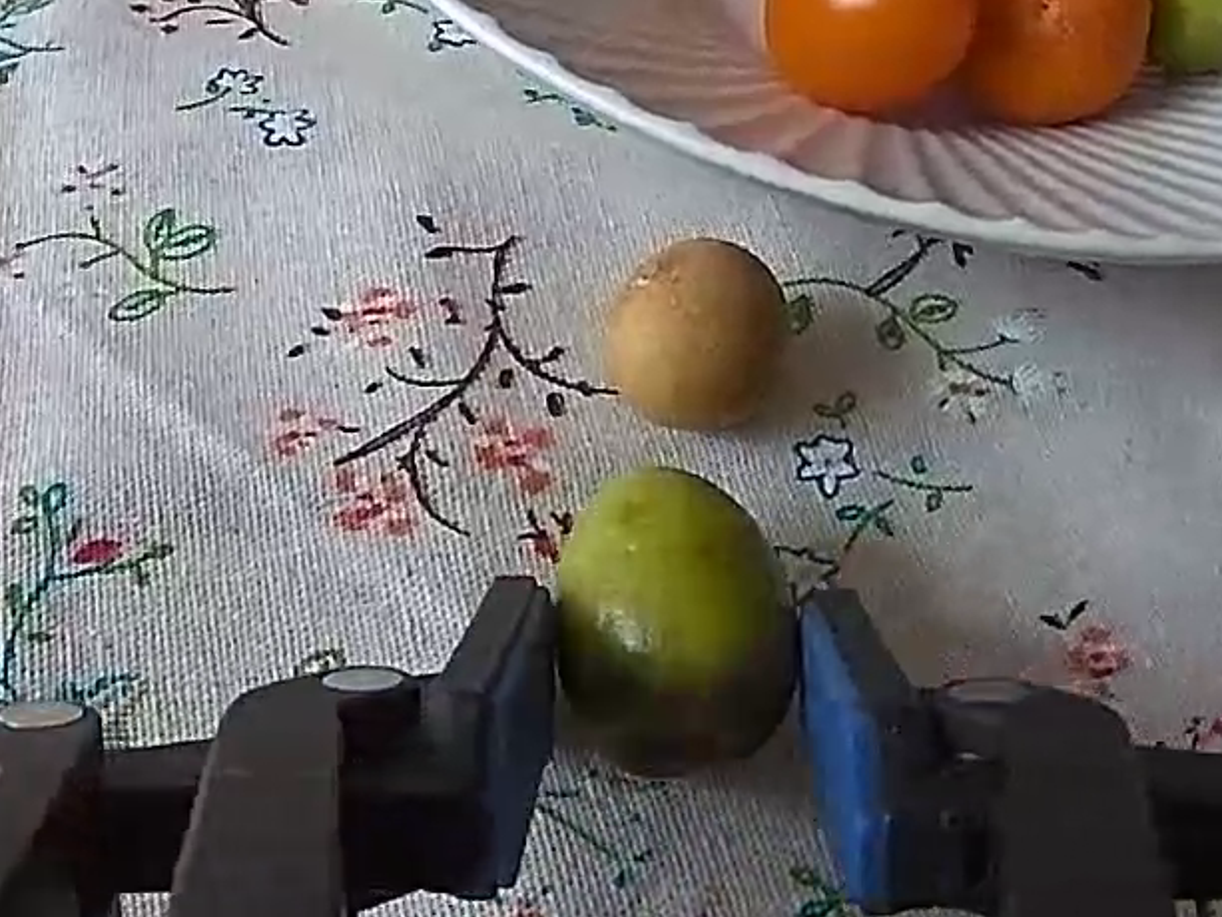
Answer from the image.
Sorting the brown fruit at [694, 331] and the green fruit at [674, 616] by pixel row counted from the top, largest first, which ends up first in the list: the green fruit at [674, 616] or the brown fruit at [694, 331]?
the green fruit
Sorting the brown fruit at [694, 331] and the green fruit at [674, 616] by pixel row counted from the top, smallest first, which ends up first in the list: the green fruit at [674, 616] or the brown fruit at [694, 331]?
the brown fruit
